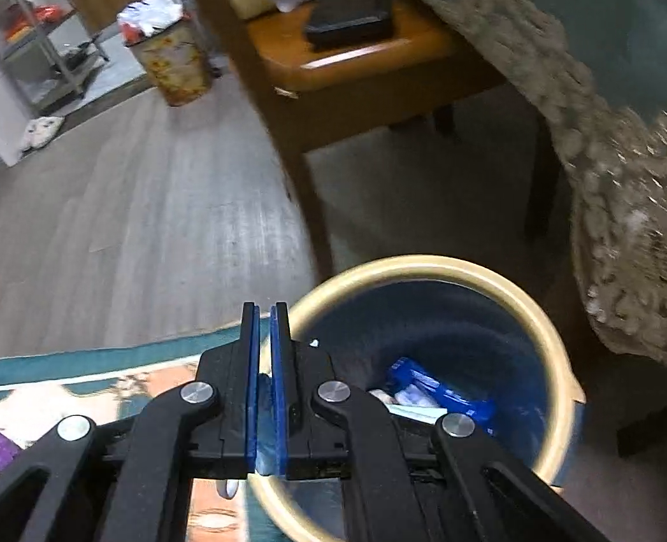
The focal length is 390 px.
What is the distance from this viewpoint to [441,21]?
0.29m

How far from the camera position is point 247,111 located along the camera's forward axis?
1078 mm

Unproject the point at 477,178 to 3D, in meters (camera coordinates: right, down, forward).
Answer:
(0.292, -0.175, 0.731)

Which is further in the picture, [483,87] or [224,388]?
[483,87]

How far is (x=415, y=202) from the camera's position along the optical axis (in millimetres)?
736

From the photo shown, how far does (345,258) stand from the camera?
0.70 metres

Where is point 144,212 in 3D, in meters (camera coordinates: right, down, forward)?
(-0.484, -0.145, 0.918)

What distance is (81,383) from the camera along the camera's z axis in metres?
0.38

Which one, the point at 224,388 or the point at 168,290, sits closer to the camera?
the point at 224,388

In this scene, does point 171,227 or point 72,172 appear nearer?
point 171,227

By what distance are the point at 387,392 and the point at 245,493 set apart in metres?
0.25

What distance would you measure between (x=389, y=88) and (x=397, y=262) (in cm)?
15.5

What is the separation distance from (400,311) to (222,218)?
565 millimetres

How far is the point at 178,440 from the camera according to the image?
0.212 ft

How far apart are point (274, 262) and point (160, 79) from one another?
87.3 cm

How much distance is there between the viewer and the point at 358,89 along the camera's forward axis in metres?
0.32

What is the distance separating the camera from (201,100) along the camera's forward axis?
1204 millimetres

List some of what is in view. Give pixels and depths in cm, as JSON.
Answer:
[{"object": "bin", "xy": [429, 290], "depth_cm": 35.8}]
